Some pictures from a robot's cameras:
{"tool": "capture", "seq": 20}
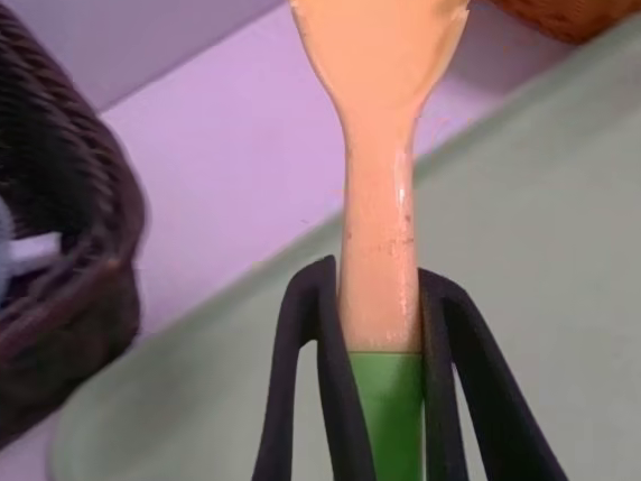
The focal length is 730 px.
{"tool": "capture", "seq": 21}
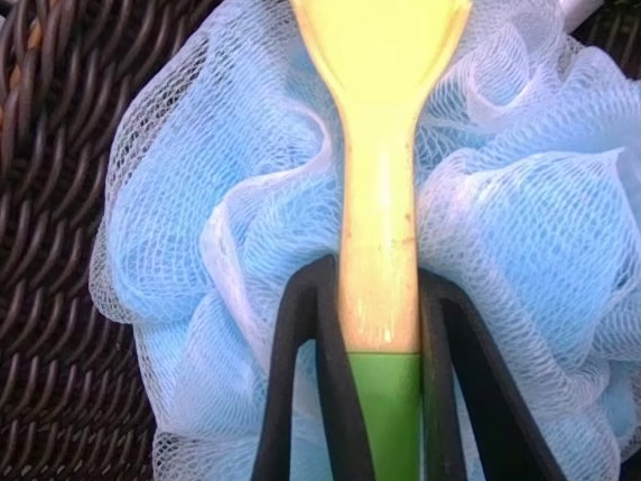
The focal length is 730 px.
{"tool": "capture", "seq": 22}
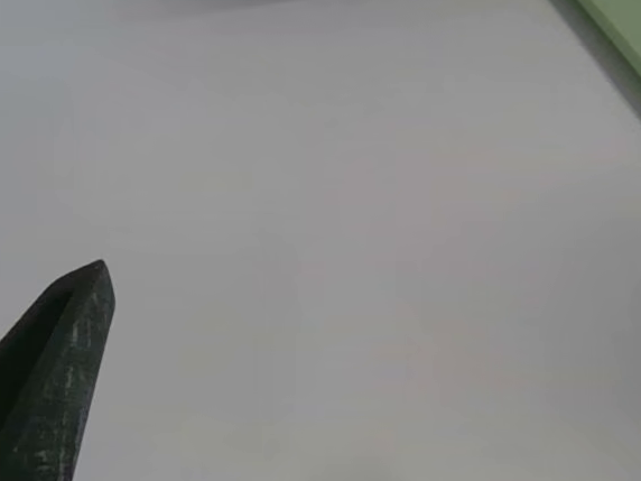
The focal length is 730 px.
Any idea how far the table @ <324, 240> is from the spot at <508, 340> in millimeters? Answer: About 84 millimeters.
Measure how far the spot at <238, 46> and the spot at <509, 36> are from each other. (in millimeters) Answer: About 144 millimeters, straight-line.
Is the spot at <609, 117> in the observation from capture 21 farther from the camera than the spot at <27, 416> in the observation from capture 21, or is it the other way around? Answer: The spot at <27, 416> in the observation from capture 21 is further.
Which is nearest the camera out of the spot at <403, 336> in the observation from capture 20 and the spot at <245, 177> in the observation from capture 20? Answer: The spot at <403, 336> in the observation from capture 20 is in front.
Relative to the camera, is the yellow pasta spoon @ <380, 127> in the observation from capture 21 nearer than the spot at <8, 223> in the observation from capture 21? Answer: yes
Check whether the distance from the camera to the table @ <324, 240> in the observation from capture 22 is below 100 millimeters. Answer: no
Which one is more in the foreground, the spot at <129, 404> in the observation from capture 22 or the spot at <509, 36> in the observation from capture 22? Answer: The spot at <129, 404> in the observation from capture 22, I think.
